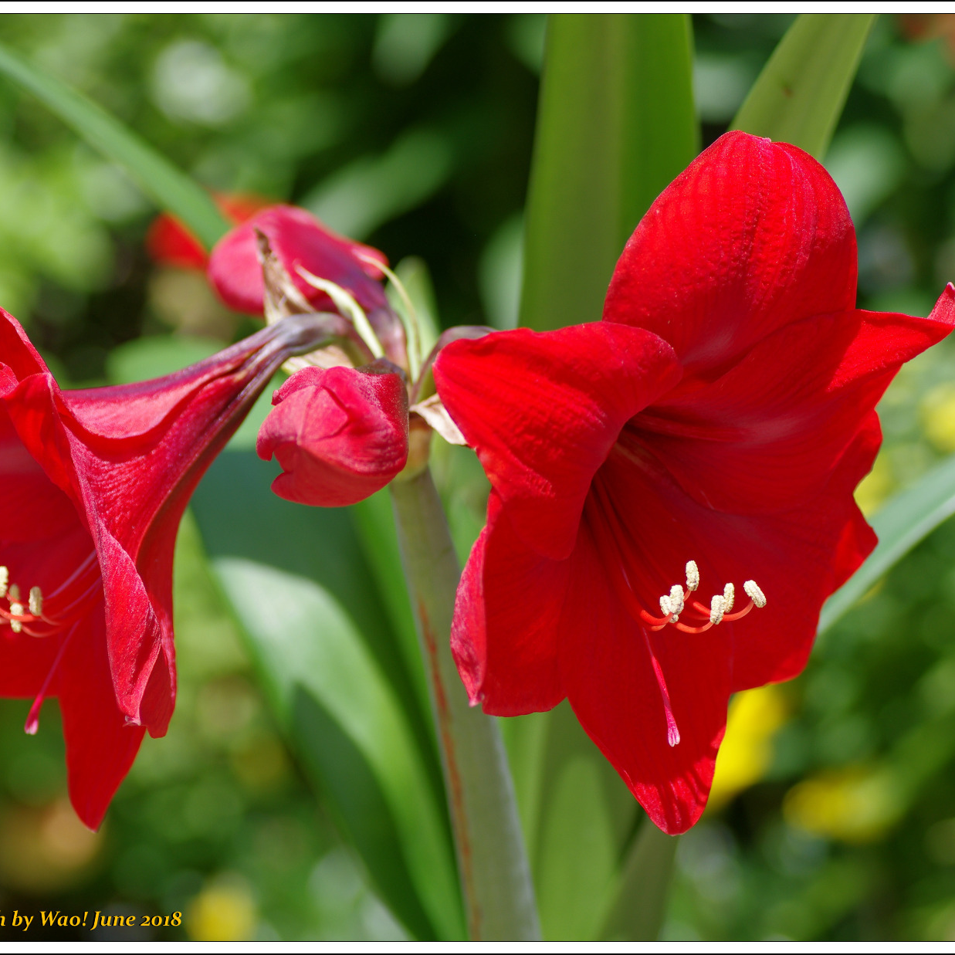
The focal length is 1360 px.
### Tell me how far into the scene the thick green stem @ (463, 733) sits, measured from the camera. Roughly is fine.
About 39 centimetres

